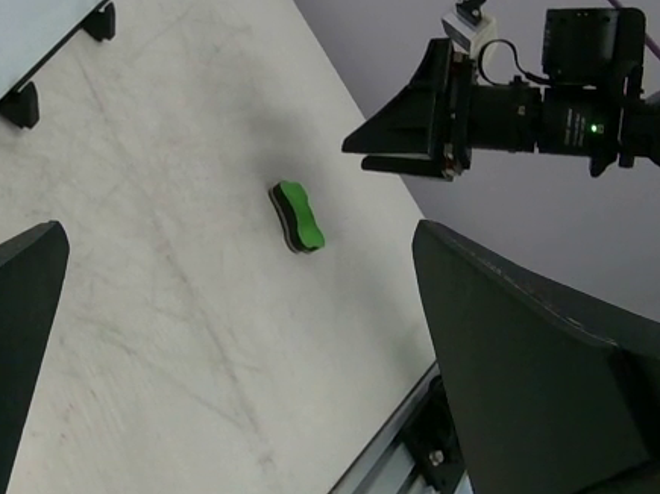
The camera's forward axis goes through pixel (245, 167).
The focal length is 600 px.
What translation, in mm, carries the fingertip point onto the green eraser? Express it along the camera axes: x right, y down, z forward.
(58, 46, 413)
